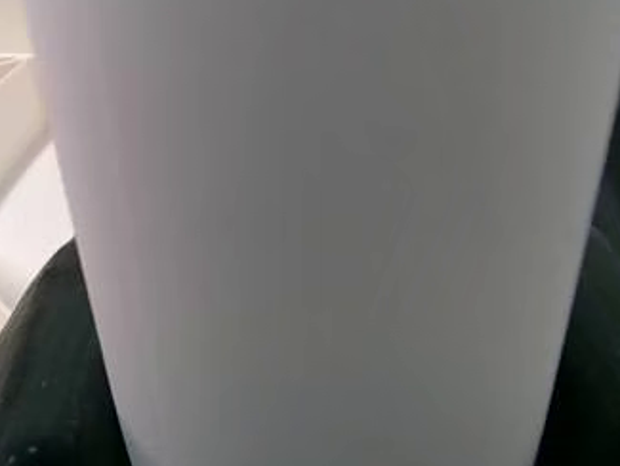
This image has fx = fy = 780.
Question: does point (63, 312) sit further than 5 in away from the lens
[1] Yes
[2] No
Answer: 2

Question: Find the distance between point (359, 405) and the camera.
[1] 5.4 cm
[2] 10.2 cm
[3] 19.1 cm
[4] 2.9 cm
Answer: 1

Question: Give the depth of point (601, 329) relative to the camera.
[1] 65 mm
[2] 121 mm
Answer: 1

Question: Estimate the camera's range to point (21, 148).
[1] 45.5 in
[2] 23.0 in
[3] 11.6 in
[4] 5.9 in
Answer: 3

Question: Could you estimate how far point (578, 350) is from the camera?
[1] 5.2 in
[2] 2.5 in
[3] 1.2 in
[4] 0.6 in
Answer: 2

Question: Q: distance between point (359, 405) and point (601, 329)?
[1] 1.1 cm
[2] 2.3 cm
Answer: 2

